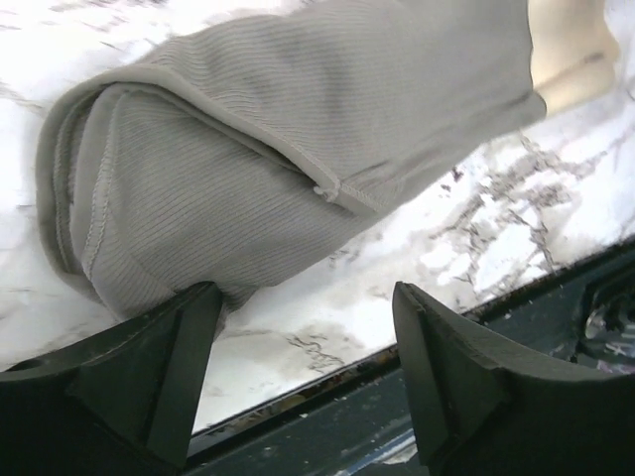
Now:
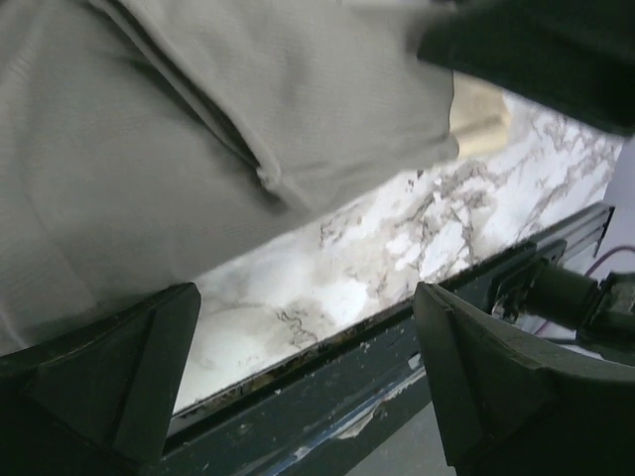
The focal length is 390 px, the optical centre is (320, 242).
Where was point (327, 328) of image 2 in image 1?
[355, 351]
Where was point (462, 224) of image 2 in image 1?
[530, 227]
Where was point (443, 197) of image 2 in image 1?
[496, 199]
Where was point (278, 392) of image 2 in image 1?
[304, 415]
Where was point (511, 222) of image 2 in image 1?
[608, 217]
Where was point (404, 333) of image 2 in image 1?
hidden
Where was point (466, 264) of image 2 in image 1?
[542, 271]
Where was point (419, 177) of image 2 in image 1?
[457, 179]
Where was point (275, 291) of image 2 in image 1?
[282, 317]
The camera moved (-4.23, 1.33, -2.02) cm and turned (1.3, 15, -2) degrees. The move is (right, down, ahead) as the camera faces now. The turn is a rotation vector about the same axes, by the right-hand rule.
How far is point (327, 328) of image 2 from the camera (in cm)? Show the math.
In image 1: (355, 351)
Lens distortion: small
Without the rotation = (355, 351) rotated by (-1.3, -15, 2) degrees = (248, 361)
Disparity in x = 248 - 327 = -79 px
Pixels from centre = 248 - 320 = -72 px
Depth = (focal length × move right - pixels from centre × move ahead) / disparity = (390 × (-4.23) - (-72) × (-2.02)) / (-79) = (-1649.7 - 145.44) / (-79) = -1795.14 / (-79) = 22.7 cm
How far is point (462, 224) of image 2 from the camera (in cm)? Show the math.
In image 1: (530, 227)
Lens distortion: small
Without the rotation = (530, 227) rotated by (-1.3, -15, 2) degrees = (412, 242)
Disparity in x = 412 - 462 = -50 px
Pixels from centre = 412 - 320 = 92 px
Depth = (focal length × move right - pixels from centre × move ahead) / disparity = (390 × (-4.23) - 92 × (-2.02)) / (-50) = (-1649.7 - (-185.84)) / (-50) = -1463.86 / (-50) = 29.3 cm
